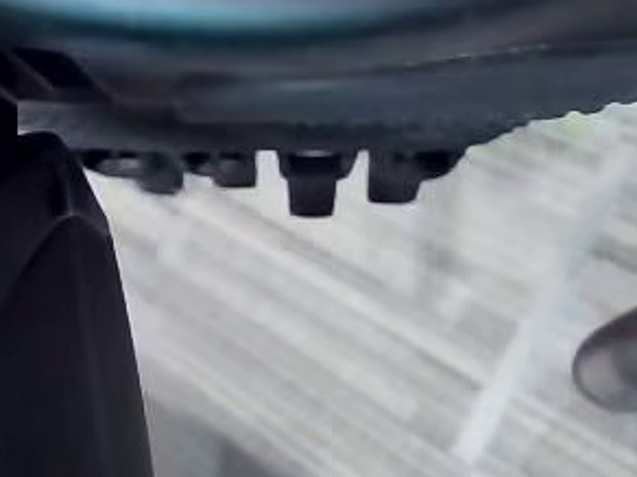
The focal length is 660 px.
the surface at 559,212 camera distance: 60.8 centimeters
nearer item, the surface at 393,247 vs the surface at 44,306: the surface at 44,306
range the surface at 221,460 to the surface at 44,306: 64.0 centimeters
